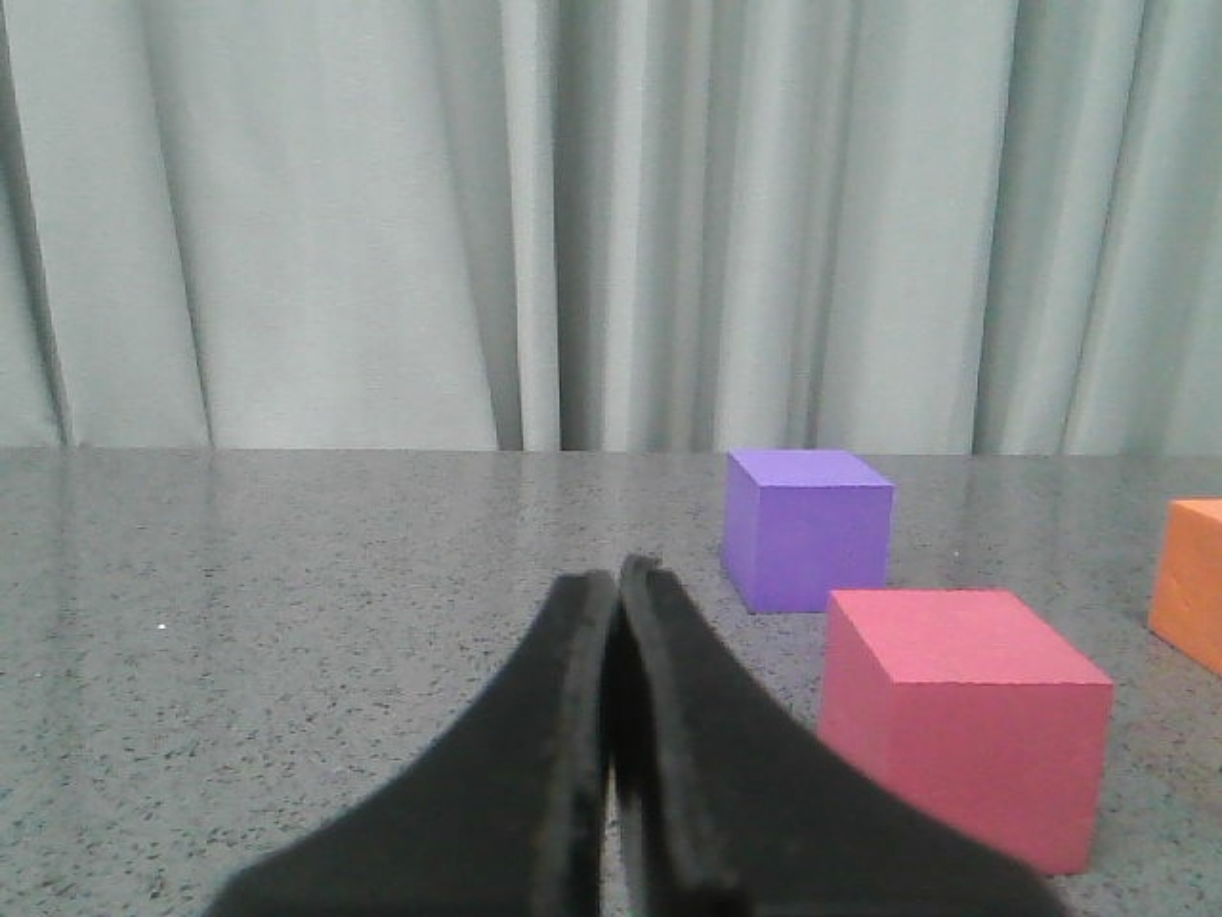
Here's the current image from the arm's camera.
estimated width of the purple cube at (806, 530): 0.080 m
depth at the pink-red cube at (965, 723): 0.247 m
the purple cube at (806, 530) z-depth: 0.411 m
the orange cube at (1194, 579) depth estimate: 0.389 m
point-to-point distance the purple cube at (806, 530)–the orange cube at (1194, 579): 0.157 m
